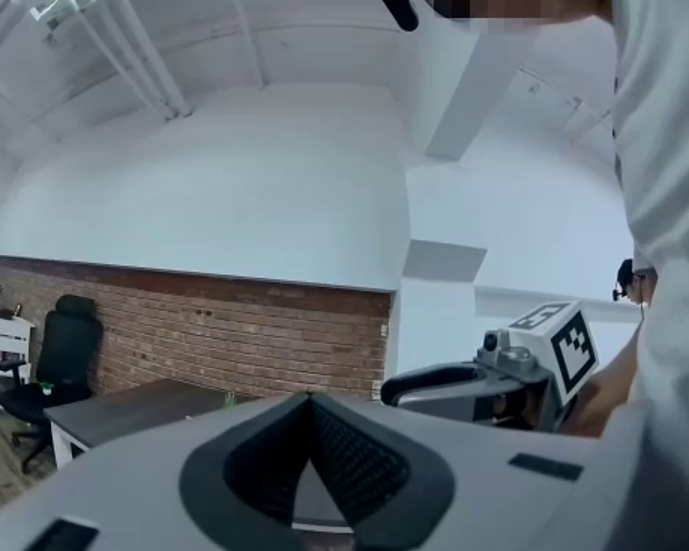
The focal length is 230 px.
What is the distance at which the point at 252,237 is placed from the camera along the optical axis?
120.8cm

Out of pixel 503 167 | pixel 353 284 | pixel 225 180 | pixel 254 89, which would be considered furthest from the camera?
pixel 254 89

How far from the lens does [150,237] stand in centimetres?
115.4

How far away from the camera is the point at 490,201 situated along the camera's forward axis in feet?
4.30

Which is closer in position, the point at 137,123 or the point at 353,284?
the point at 353,284

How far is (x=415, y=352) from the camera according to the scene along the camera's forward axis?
42.61 inches

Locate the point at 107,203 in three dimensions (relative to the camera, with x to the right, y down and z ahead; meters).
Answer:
(-1.888, -0.618, 1.188)

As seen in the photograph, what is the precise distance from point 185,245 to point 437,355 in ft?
5.09

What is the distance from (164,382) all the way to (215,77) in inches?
96.85

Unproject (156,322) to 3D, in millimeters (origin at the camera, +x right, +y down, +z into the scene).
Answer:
(-1234, 313, 1171)

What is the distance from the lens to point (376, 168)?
1386 millimetres

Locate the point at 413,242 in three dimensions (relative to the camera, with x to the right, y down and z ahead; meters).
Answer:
(0.323, -0.153, 1.052)

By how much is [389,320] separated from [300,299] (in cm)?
52.5

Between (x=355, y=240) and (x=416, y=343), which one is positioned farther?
(x=355, y=240)

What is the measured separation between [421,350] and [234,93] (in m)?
2.39

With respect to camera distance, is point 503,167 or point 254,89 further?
point 254,89

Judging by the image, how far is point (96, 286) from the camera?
117.2 centimetres

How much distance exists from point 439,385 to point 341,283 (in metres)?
0.99

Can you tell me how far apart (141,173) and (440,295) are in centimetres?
227.3

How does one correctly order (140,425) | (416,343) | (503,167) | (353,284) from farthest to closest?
(503,167) > (353,284) > (416,343) > (140,425)

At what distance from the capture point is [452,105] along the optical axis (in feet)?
2.83

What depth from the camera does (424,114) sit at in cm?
113.3

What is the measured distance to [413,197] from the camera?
1.10 metres
